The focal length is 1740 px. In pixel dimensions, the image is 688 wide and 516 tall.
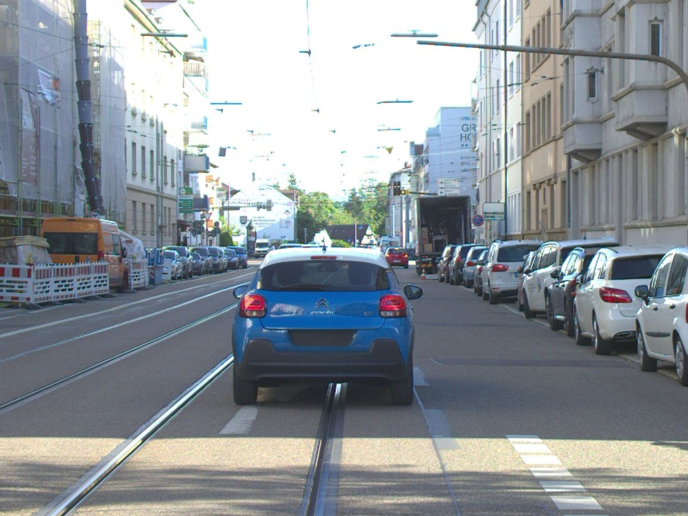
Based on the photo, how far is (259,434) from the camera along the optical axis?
1356 cm

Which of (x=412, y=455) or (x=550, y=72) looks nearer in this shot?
(x=412, y=455)

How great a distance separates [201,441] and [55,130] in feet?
151

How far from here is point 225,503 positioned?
1017 cm

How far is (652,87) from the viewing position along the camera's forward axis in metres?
42.2

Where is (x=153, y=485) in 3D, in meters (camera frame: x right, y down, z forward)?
(-1.18, 1.40, 10.80)

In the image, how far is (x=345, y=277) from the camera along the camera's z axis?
15628mm

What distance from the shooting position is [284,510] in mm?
9832

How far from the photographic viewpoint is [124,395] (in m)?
16.9

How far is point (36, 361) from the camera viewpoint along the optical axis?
21997 mm

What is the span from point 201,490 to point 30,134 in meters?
44.9

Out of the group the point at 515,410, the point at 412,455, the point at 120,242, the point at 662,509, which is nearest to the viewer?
the point at 662,509

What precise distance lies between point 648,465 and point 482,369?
855 centimetres

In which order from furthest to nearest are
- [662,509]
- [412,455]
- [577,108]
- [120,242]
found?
[577,108] → [120,242] → [412,455] → [662,509]

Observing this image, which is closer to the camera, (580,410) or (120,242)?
(580,410)

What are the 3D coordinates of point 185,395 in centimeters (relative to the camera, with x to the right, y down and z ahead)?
(-154, 133, 1703)

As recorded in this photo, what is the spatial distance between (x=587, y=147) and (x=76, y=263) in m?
17.7

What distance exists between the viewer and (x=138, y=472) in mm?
11453

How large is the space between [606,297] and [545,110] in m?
54.5

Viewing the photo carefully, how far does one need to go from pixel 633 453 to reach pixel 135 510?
4.23 meters

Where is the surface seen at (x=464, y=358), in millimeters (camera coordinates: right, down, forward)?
(1574, 1299, 22768)

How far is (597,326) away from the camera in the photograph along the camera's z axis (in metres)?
27.5

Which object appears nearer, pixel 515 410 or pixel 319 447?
pixel 319 447
